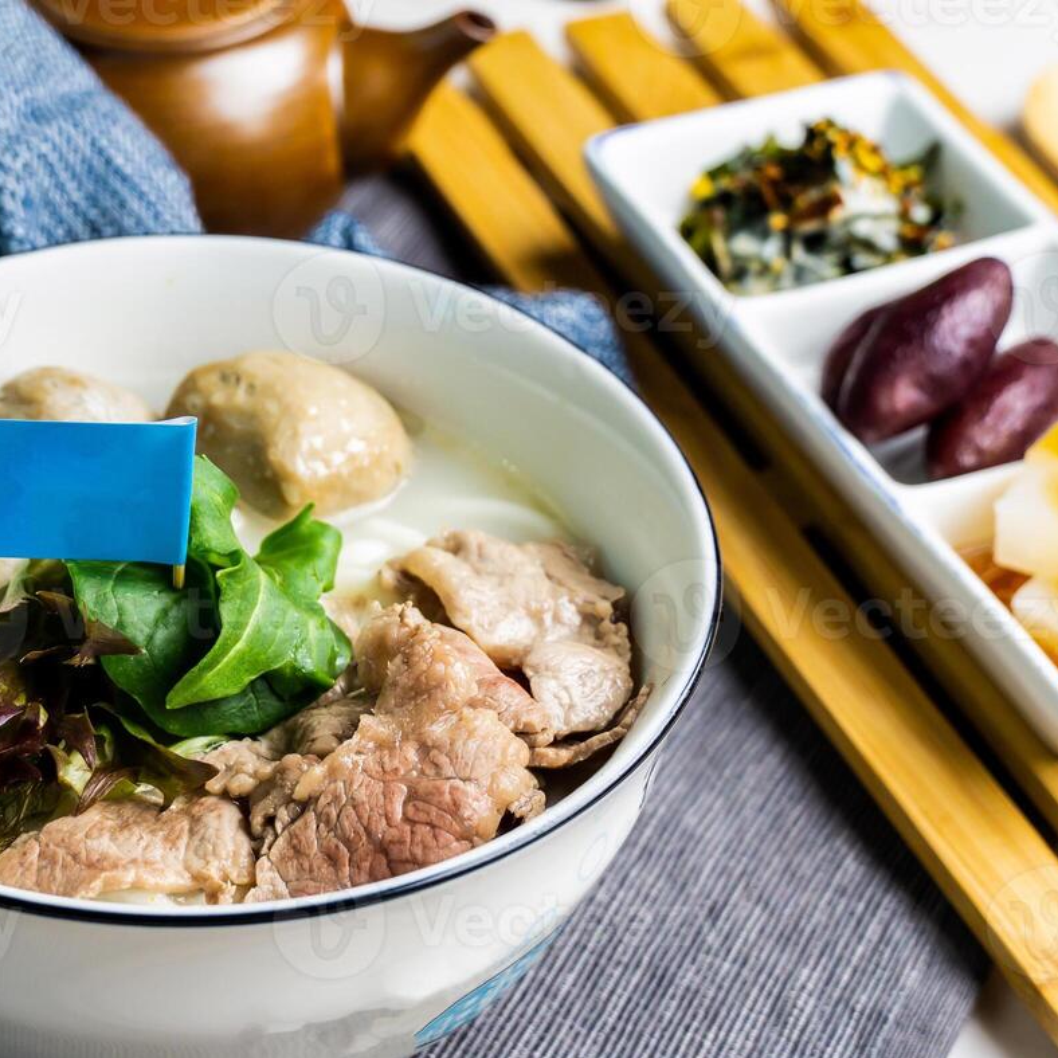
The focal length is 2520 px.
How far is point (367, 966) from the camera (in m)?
0.379
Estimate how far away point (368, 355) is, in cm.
49.2
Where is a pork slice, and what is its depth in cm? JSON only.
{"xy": [402, 770], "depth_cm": 39.8}
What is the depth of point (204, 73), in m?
0.553
